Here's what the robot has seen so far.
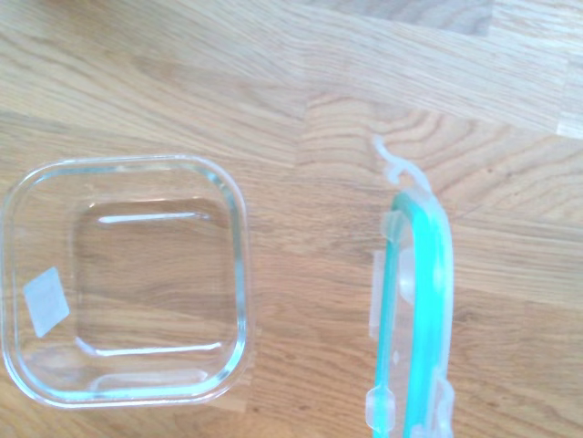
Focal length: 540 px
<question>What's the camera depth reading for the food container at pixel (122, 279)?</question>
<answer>33 cm</answer>
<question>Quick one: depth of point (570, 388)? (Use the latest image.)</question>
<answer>32 cm</answer>
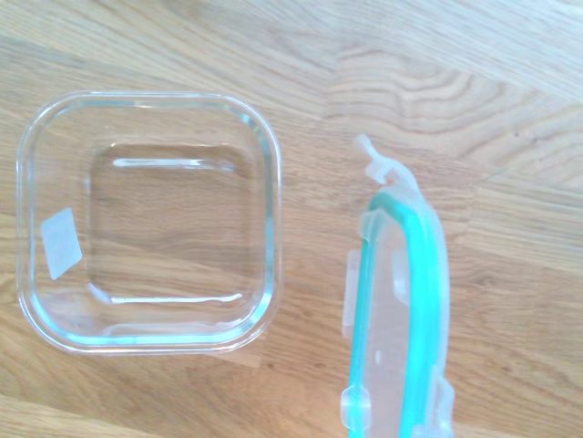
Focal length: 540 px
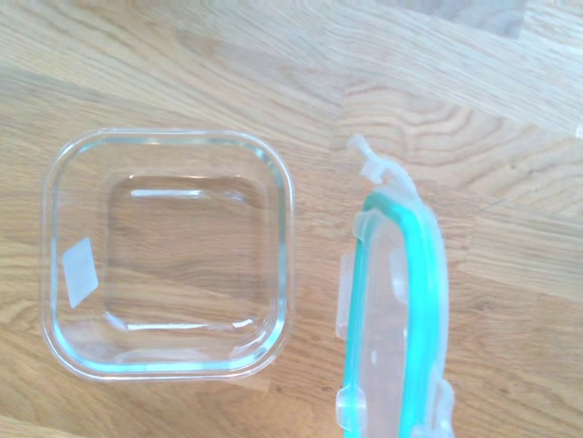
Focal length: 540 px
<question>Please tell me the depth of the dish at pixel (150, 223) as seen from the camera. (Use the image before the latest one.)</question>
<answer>32 cm</answer>
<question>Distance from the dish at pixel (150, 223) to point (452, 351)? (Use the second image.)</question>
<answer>19 cm</answer>
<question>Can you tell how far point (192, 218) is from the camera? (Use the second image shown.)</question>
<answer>32 cm</answer>
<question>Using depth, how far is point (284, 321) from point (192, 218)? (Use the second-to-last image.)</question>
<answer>8 cm</answer>
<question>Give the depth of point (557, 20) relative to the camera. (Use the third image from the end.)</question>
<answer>33 cm</answer>
